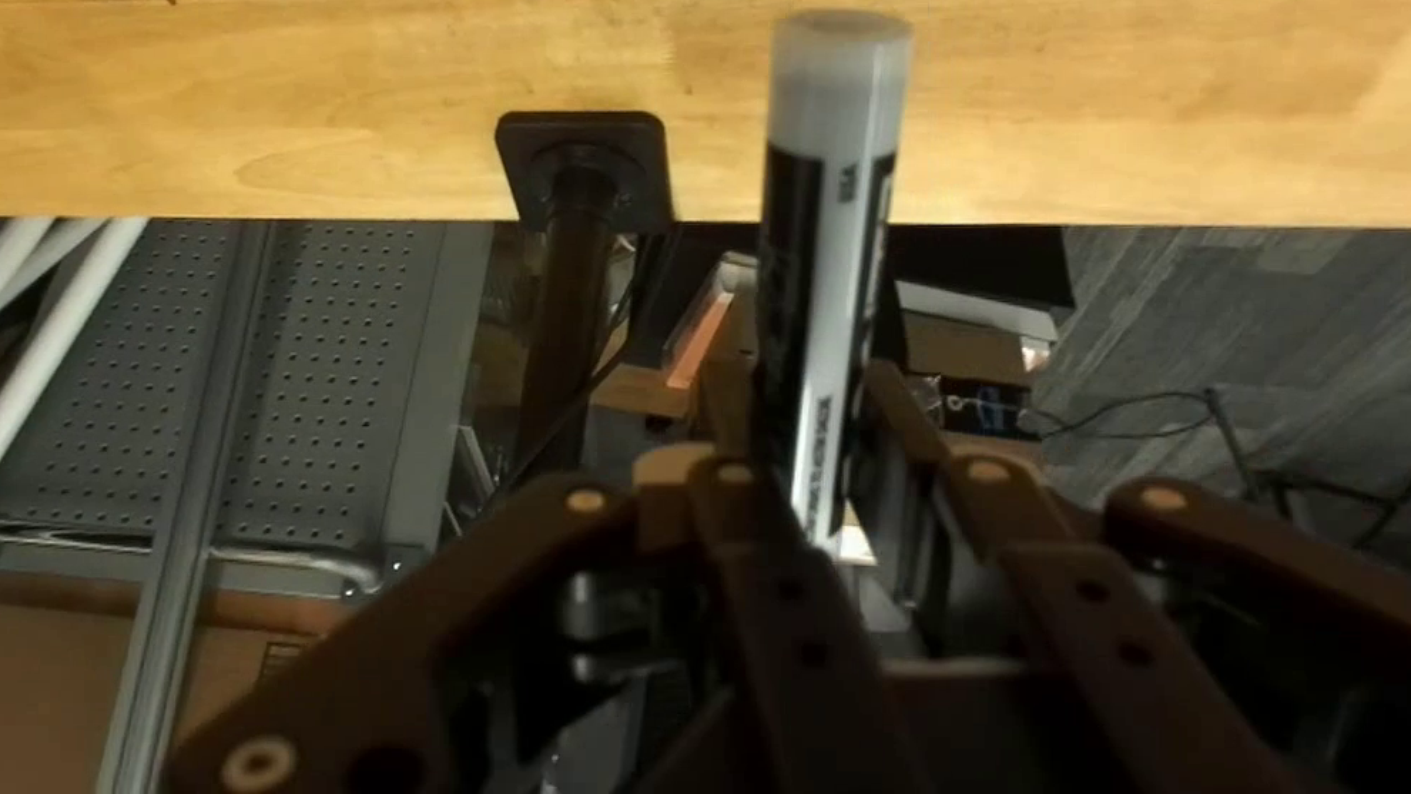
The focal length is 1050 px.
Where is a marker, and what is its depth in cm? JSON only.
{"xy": [840, 47], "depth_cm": 12.3}
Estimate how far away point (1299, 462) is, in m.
2.614
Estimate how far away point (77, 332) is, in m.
1.165
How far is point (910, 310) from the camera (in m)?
1.231
